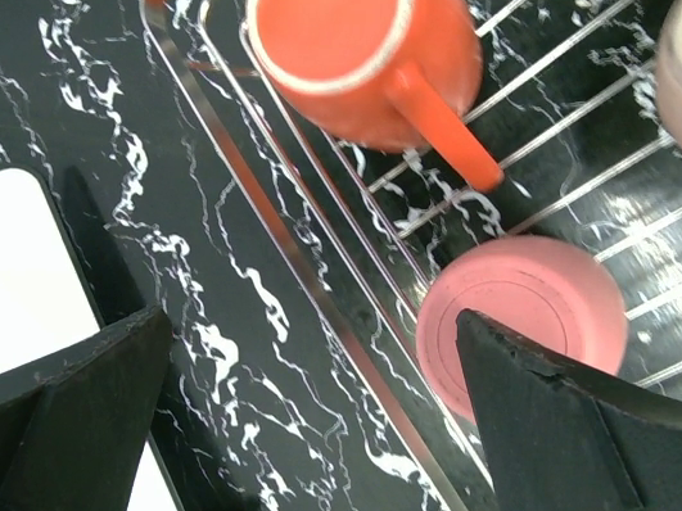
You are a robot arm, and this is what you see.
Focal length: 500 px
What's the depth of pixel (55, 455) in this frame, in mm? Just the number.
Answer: 84
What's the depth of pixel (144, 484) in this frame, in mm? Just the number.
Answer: 337
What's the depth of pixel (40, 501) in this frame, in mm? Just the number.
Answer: 79
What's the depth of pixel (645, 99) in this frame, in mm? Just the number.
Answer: 243
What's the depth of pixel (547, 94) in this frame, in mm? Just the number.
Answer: 257
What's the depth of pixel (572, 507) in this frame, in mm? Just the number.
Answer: 87
